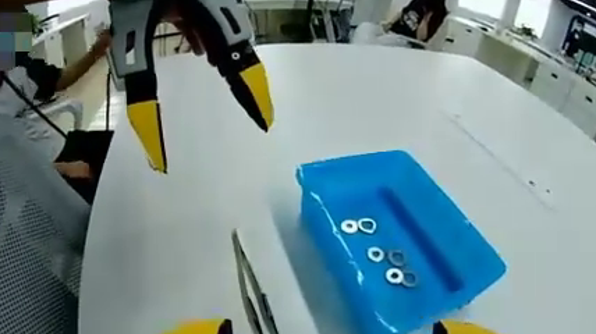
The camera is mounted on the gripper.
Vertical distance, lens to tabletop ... 21.5cm
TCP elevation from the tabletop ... 8.7cm
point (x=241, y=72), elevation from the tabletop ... 14.2cm
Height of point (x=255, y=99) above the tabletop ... 12.4cm
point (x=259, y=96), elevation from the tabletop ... 12.6cm
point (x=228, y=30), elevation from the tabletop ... 17.0cm
